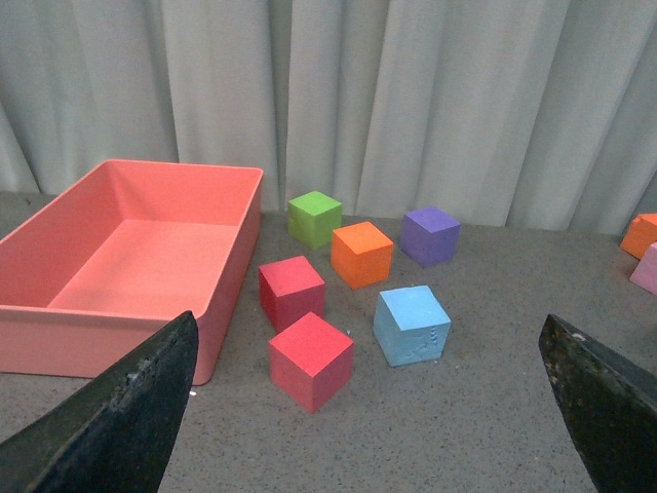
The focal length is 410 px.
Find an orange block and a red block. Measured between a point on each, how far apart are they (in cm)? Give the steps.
Orange block: at (361, 251), depth ~ 52.6 cm
Red block: at (311, 354), depth ~ 37.9 cm
Gap across the image ~ 11.3 cm
Depth gap = 52.6 - 37.9 = 14.7 cm
Total distance = sqrt(gap across the image**2 + depth gap**2) = sqrt(11.3**2 + 14.7**2) = 18.5 cm
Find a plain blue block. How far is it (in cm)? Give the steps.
Pixel: (412, 323)
Edge pixels: (405, 288), (418, 360)
Apparent size = sqrt((418 - 405)**2 + (360 - 288)**2) = 73 px
Real size ~ 8.1 cm
Depth = focal length * real size / apparent size = 410 * 8.1 / 73 = 45.5 cm
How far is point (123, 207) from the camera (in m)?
0.657
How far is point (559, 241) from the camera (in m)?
0.693
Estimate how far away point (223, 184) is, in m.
0.632
